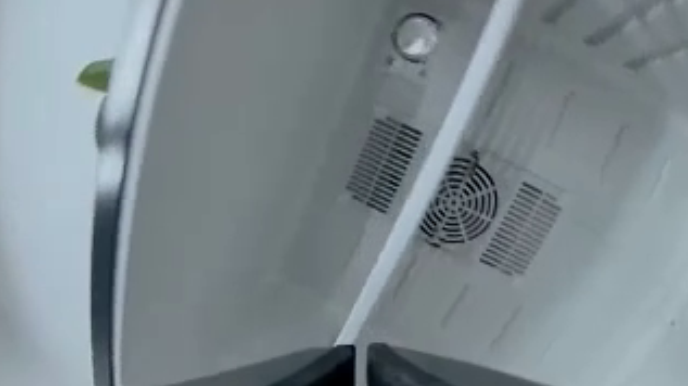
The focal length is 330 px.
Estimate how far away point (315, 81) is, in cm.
23.0
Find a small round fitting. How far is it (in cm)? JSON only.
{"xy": [415, 37], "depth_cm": 26.1}
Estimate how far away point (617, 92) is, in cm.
24.4
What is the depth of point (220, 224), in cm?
20.0
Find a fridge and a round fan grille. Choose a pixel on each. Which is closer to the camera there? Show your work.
Fridge: pixel (239, 98), depth ~ 16.4 cm
Round fan grille: pixel (459, 198), depth ~ 30.1 cm
Compare the depths: 16.4 < 30.1
Closer to the camera: fridge
